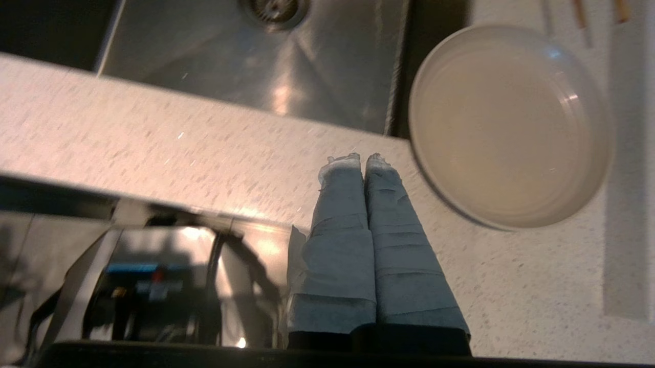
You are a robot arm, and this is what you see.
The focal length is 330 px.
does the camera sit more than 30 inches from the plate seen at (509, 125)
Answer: nope
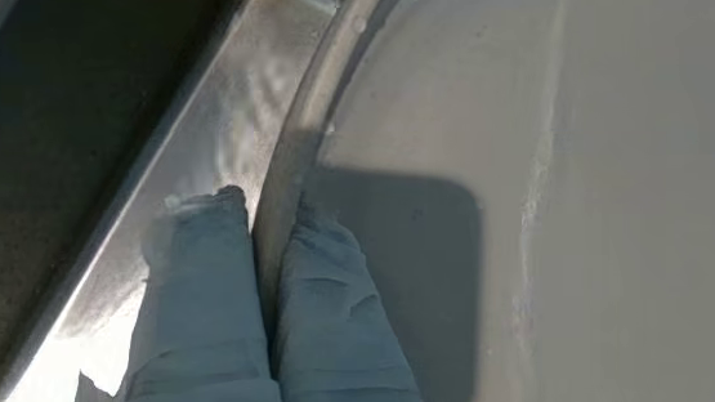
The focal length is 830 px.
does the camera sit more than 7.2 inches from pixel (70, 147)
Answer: yep
